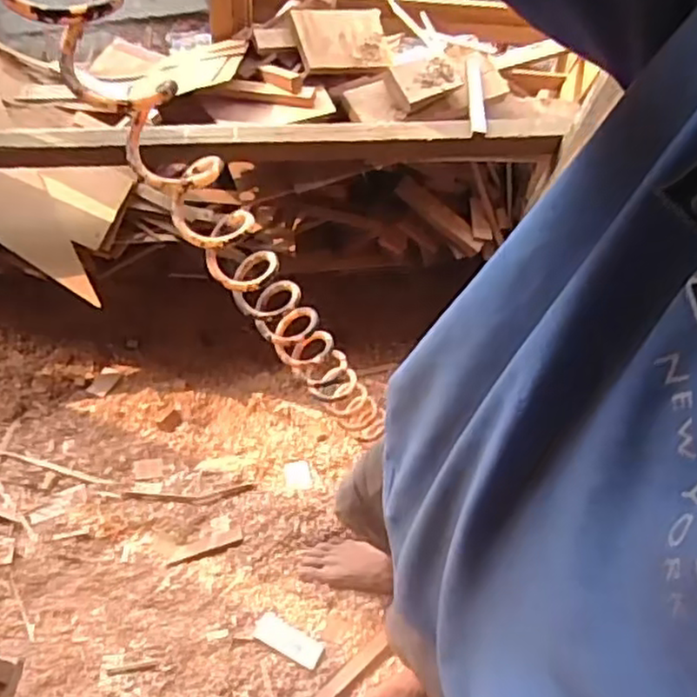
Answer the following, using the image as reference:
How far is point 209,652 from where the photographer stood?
4.060 ft

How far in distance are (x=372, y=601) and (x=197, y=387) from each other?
1.923 feet

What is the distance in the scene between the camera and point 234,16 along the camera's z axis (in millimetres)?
1467

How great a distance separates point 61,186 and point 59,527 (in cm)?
65.5

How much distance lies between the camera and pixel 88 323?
154.5 centimetres

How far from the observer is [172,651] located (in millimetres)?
1238

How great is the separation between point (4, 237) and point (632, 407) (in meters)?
1.307

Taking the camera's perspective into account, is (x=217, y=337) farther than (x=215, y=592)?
Yes

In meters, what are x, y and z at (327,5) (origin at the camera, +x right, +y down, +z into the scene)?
(-0.047, -0.759, 1.527)

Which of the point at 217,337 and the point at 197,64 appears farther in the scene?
the point at 217,337

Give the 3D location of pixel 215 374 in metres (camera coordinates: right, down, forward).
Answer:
(-0.300, 0.058, 1.550)

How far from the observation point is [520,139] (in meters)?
1.340

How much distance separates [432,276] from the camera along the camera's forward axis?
5.215 feet

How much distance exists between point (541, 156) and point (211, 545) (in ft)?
3.325

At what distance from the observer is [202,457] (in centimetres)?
142.6

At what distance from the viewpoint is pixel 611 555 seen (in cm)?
31.6

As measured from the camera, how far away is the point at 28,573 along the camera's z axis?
1.294 meters

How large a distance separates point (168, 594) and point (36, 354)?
0.621 meters

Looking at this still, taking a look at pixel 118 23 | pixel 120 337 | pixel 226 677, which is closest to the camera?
pixel 226 677

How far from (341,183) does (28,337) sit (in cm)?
79.6

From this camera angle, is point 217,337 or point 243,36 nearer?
point 243,36

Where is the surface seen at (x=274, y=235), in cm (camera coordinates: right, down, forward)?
(-15.5, -23.7, 144.1)

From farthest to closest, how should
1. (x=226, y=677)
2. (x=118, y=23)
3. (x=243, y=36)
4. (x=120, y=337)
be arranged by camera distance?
(x=118, y=23) → (x=120, y=337) → (x=243, y=36) → (x=226, y=677)
